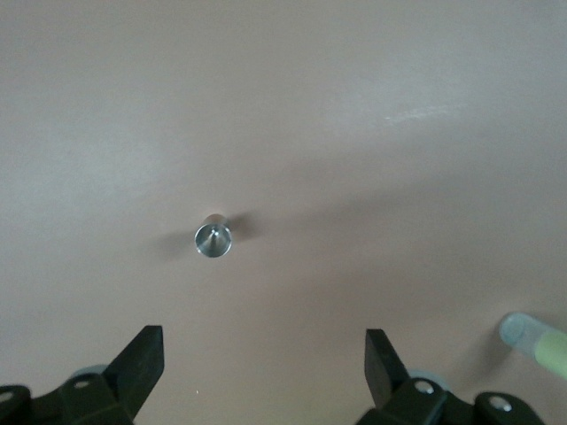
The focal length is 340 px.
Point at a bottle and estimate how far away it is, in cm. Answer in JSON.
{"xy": [536, 341], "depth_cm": 63.0}
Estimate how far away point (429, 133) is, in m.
0.62
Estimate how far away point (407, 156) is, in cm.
61.5
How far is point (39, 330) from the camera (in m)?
0.55
